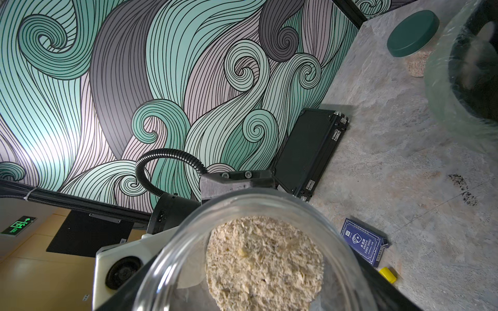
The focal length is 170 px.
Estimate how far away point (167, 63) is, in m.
0.556
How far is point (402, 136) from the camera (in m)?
0.410
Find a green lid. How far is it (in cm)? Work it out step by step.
Pixel: (412, 34)
Opposite edges: (402, 21), (423, 46)
Apparent span = sqrt((423 - 402)^2 + (46 - 21)^2) = 33 px
Physical span ≈ 7.3 cm
Depth = focal length * physical span / apparent span = 170 * 7.3 / 33 = 37.6 cm
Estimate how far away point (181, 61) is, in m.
0.565
